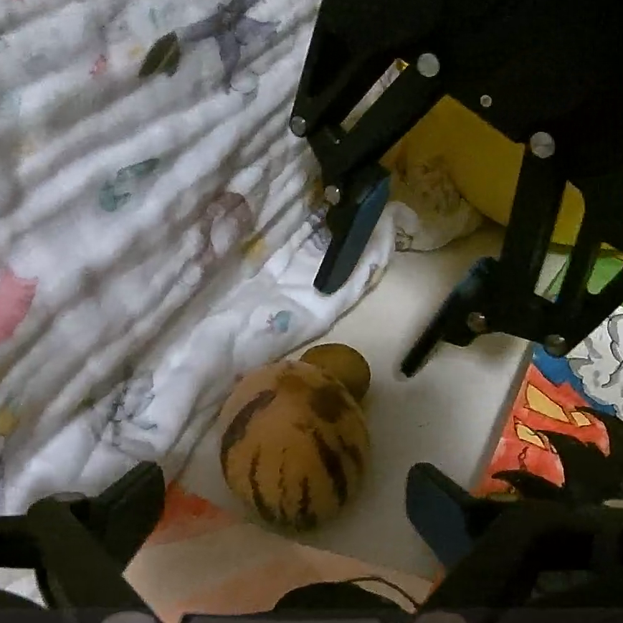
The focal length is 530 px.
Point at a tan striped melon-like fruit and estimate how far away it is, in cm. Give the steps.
Position in the image: (293, 432)
Edge pixels: (236, 385), (349, 498)
Size in the image = √((349 − 236)² + (498 − 385)²) = 160 px
Actual size ≈ 4.9 cm
Distance from the camera = focal length × actual size ÷ size in the image = 530 × 4.9 ÷ 160 = 16.2 cm
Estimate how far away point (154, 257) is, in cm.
16.3
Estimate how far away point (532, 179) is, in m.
0.128
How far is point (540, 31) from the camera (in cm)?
10.6
